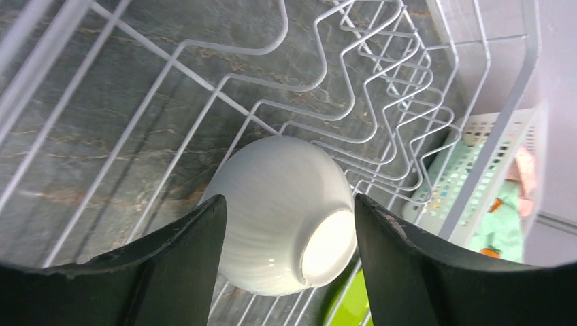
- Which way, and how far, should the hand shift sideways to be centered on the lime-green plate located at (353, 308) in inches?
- Right 3.4 inches.
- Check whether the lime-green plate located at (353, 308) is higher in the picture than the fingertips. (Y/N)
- N.
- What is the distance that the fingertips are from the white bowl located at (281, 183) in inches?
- 0.9 inches.
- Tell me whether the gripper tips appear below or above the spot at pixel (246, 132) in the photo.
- Below.
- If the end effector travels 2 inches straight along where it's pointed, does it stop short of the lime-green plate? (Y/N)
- N.
